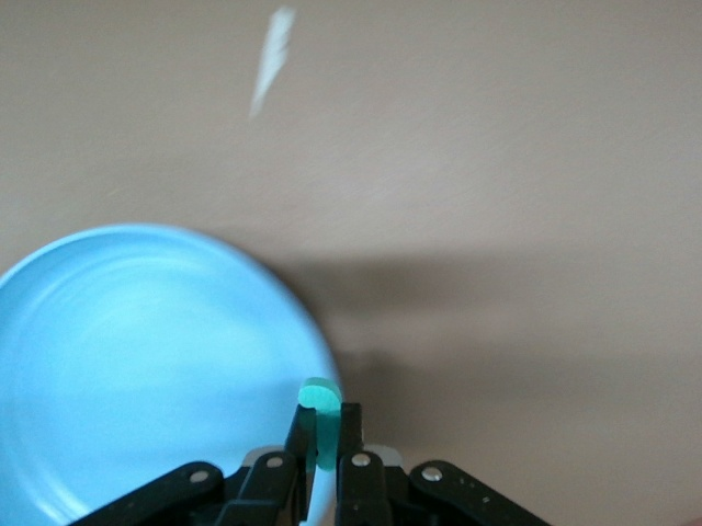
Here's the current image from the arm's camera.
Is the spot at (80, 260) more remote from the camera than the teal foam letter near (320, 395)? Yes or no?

yes

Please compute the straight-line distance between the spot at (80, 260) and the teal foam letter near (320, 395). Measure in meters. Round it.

About 0.15 meters apart.

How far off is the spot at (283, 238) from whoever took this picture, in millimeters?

The depth is 226 millimeters.

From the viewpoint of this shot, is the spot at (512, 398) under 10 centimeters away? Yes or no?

no

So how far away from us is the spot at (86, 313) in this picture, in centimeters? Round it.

It's roughly 23 centimeters from the lens.

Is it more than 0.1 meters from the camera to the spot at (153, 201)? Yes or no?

yes

